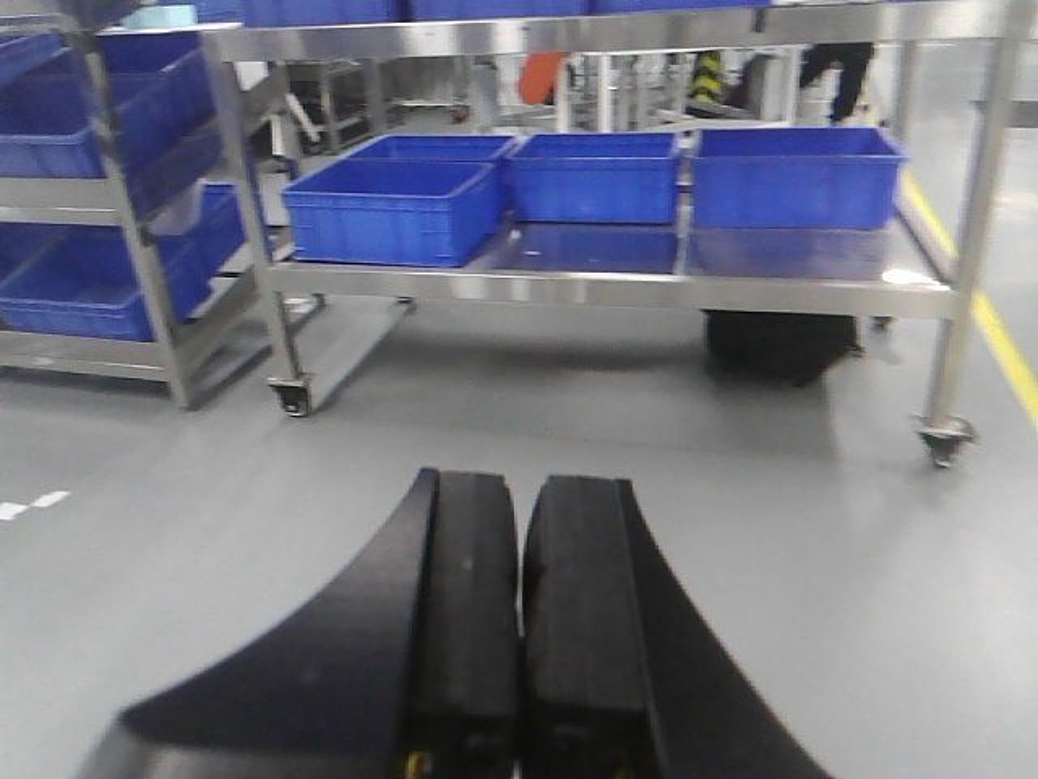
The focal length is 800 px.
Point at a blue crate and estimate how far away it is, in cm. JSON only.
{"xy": [802, 177], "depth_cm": 185.1}
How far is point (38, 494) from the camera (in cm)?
178.0
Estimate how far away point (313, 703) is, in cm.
6.8
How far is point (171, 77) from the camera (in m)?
2.052
